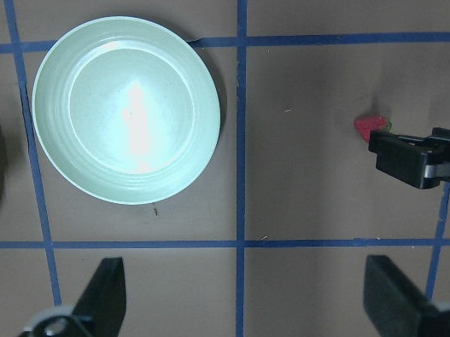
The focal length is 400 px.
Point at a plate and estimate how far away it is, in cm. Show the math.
Pixel: (125, 106)
Edge pixels: (32, 110), (219, 110)
Apparent size = 219 - 32 = 187 px
Actual size ≈ 19.4 cm
Distance = focal length × actual size / apparent size = 400 × 19.4 / 187 = 41.5 cm
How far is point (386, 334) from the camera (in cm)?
12.6
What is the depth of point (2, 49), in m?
0.422
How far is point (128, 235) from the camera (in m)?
0.489
